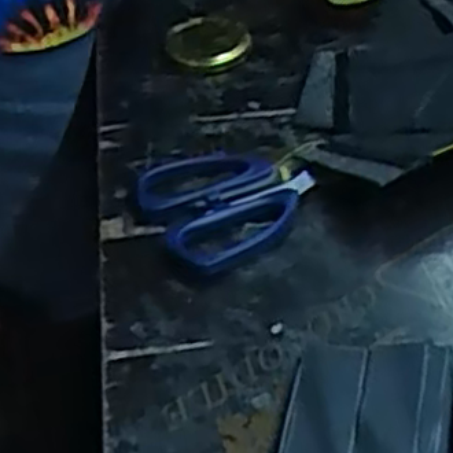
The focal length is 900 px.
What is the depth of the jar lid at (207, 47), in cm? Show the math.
Endpoints: (164, 43), (252, 43)
Actual span ≈ 6.0 cm
Span in the image = 252 - 164 = 88 px
Depth = focal length × actual span / span in the image = 900 × 6.0 / 88 = 61.4 cm
